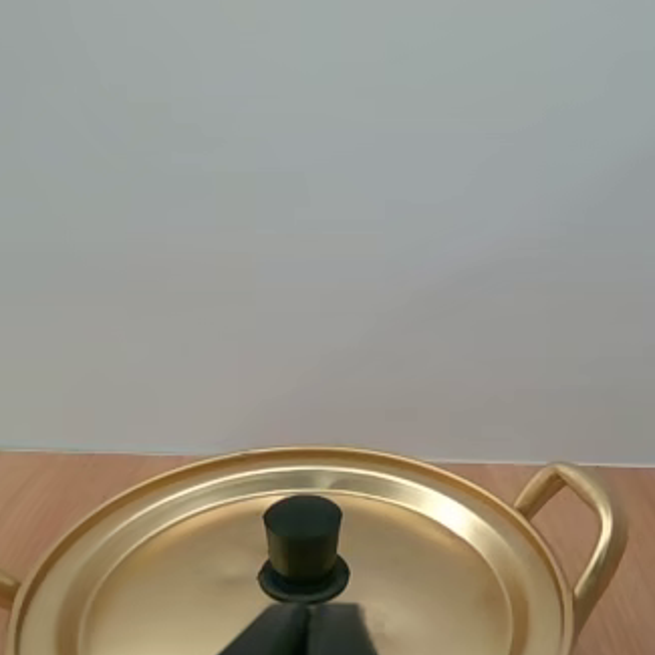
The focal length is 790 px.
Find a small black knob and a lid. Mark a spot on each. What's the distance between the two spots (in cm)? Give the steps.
Small black knob: pixel (307, 571), depth ≈ 23.2 cm
Lid: pixel (146, 591), depth ≈ 24.9 cm
Offset across the image ≈ 5.4 cm
Depth offset = 24.9 - 23.2 = 1.7 cm
Distance = √(offset across the image² + depth offset²) = √(5.4² + 1.7²) = 5.7 cm
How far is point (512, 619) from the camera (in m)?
0.241
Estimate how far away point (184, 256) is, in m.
0.392
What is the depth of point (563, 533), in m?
0.392
